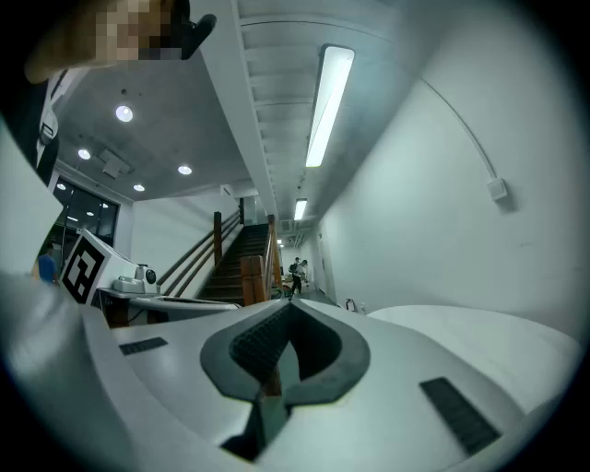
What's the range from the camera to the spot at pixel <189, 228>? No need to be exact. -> Depth: 2.2 meters.
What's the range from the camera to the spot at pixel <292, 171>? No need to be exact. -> Depth: 2.2 meters.
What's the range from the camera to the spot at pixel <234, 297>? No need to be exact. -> Depth: 2.1 meters.
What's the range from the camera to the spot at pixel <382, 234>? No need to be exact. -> Depth: 1.3 meters.
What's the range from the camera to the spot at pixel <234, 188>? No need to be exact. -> Depth: 6.4 meters.
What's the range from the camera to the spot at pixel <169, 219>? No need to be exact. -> Depth: 1.7 meters.
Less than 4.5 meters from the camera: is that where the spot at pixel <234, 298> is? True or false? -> True.
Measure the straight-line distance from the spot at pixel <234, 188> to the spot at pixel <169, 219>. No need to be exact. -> Looks like 5.2 meters.
